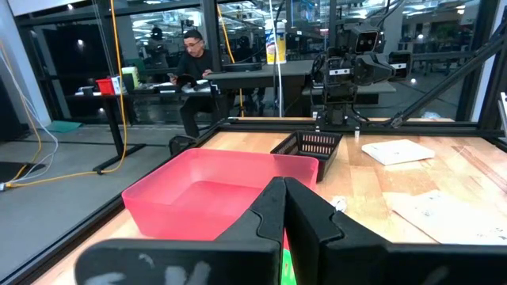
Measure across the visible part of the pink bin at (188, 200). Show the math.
True span ≈ 24.3 cm
Edge pixels: (138, 226), (278, 155)
Span in pixels = √((278 - 138)² + (226 - 155)²) = 157 px
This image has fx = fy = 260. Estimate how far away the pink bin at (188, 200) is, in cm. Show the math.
Depth = focal length × true span / span in pixels = 260 × 24.3 / 157 = 40.2 cm
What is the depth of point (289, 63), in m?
1.294
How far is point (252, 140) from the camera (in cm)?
73.0
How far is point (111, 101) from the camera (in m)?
2.687
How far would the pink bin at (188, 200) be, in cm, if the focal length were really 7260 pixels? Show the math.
Depth = focal length × true span / span in pixels = 7260 × 24.3 / 157 = 1123.7 cm
